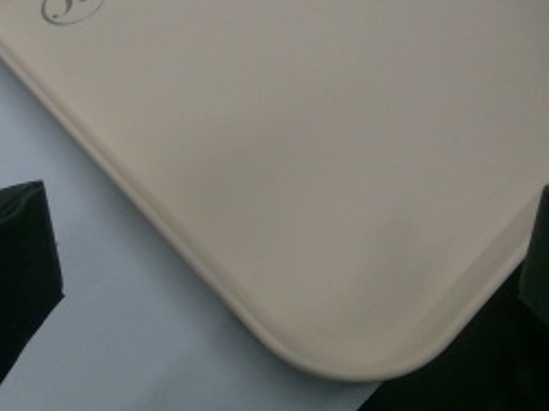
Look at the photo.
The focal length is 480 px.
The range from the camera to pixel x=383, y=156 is 17.2 cm.
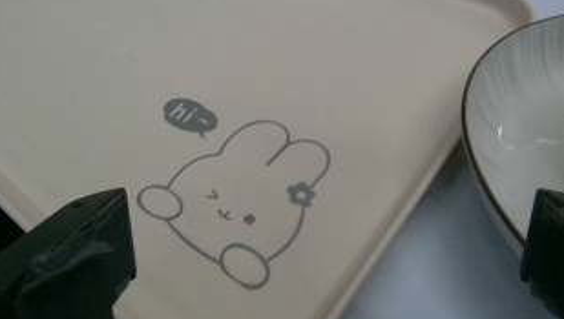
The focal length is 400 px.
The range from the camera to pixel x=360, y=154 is 17.8 cm.
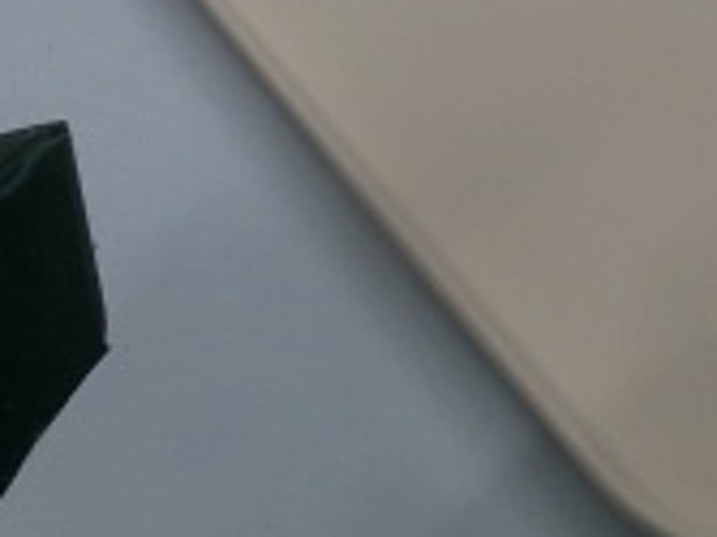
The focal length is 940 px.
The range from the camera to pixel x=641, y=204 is 18.0 cm.
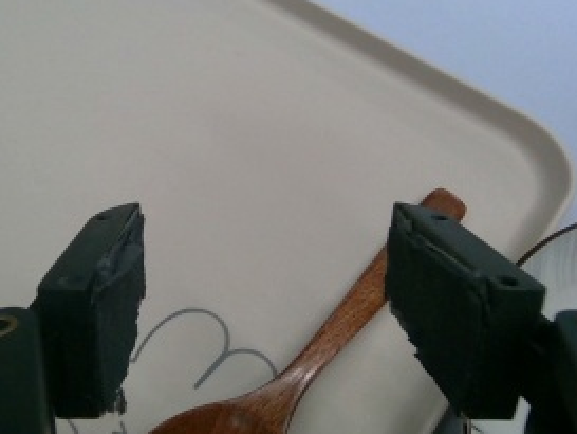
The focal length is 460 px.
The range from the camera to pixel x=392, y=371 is 16.4 cm.
